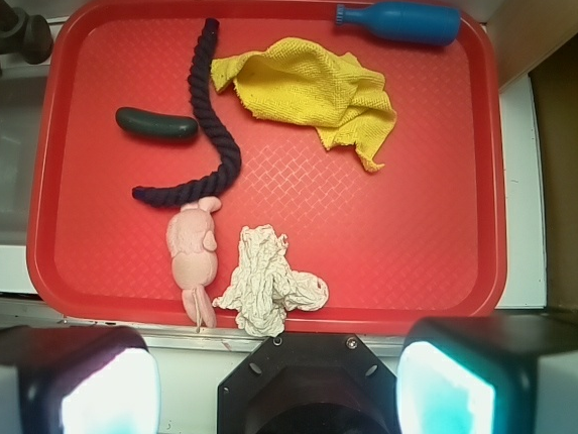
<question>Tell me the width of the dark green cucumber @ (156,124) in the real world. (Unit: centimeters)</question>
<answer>2.2 centimeters</answer>
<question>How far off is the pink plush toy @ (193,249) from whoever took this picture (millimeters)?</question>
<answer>256 millimeters</answer>
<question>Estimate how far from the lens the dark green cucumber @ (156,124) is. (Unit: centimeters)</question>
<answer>28.0 centimeters</answer>
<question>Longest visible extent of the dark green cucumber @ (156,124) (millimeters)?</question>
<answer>73 millimeters</answer>
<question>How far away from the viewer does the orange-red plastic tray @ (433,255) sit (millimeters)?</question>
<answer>285 millimeters</answer>
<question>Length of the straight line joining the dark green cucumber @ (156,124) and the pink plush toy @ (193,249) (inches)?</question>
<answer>4.5 inches</answer>
